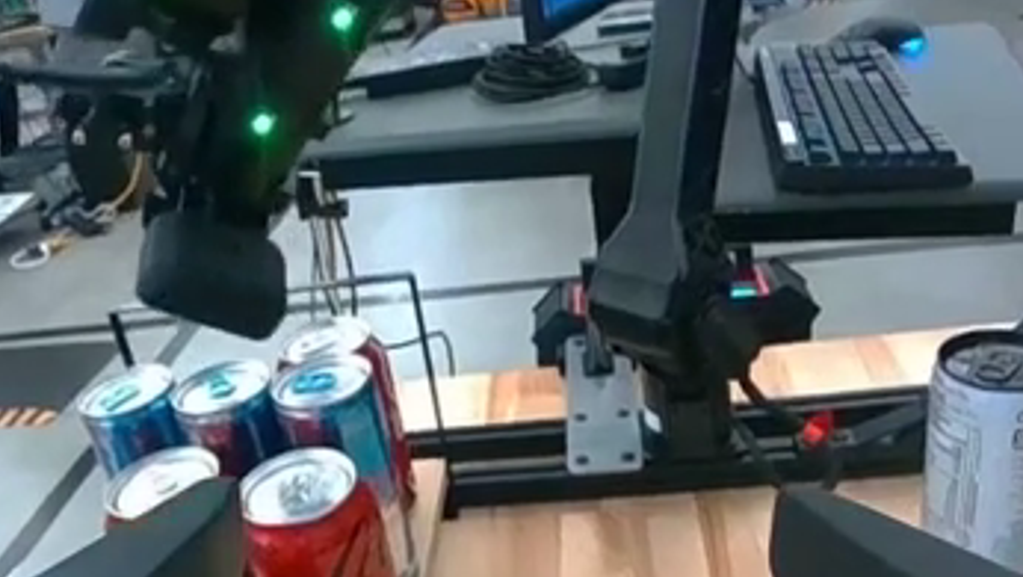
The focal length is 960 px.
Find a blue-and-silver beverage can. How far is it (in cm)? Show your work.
Location: (128, 415)
Edges: (90, 436), (168, 401)
Size in pixels = sqrt((168 - 90)^2 + (436 - 401)^2) = 85 px
True size ≈ 4.4 cm
Distance from the camera = focal length * true size / size in pixels = 960 * 4.4 / 85 = 49.7 cm
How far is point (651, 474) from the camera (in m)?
0.629
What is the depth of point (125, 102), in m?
0.390
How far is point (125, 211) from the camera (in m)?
4.326
